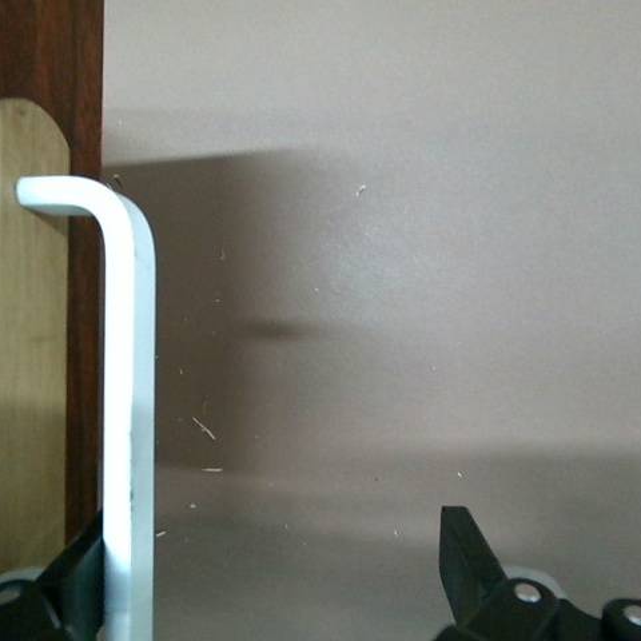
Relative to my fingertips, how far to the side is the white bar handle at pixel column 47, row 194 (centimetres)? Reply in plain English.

Just about 6.1 centimeters left.

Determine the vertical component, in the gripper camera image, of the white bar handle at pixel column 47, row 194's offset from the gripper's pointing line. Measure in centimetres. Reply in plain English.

The white bar handle at pixel column 47, row 194 is 9.9 centimeters up.

